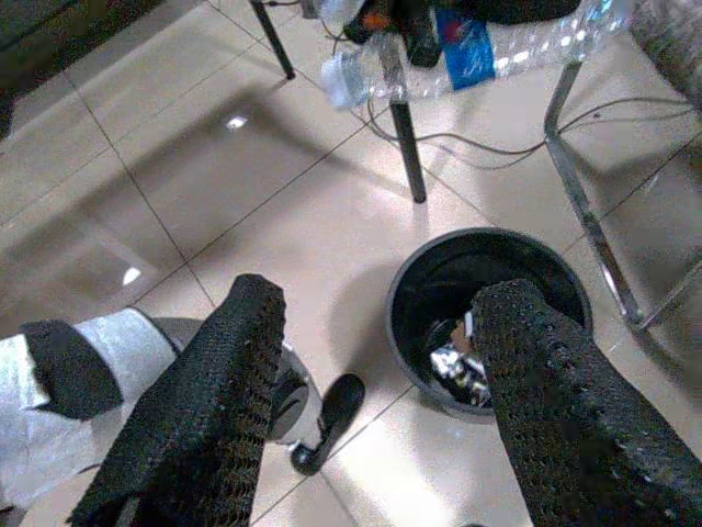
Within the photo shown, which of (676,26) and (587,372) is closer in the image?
(587,372)

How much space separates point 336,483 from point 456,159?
0.662 m

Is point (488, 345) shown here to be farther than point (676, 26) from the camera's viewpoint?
No

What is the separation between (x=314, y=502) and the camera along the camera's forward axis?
72.2 cm

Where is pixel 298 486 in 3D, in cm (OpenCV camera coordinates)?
(-8.6, 37.4, 73.7)

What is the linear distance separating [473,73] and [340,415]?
2.004 ft

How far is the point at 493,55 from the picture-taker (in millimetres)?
234

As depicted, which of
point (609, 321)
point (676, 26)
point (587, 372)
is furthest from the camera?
point (609, 321)

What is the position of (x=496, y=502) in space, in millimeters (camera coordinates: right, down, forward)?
(215, 358, 660)

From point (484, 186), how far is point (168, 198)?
29.32 inches

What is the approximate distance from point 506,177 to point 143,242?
828mm

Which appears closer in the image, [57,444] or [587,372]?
[587,372]

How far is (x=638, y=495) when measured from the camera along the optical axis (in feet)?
0.177

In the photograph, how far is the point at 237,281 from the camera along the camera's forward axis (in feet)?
0.331

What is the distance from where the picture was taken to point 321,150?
3.428 feet

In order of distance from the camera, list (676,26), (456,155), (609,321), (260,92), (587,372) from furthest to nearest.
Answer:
(260,92) > (456,155) > (609,321) > (676,26) > (587,372)

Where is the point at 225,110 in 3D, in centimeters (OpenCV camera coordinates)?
(-33.7, -40.1, 119.7)

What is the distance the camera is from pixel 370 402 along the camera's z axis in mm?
768

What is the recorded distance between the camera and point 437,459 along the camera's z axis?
0.705 metres

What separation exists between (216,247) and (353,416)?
48.2 cm

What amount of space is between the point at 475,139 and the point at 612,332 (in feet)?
1.529

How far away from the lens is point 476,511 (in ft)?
2.171

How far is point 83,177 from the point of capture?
1216 millimetres
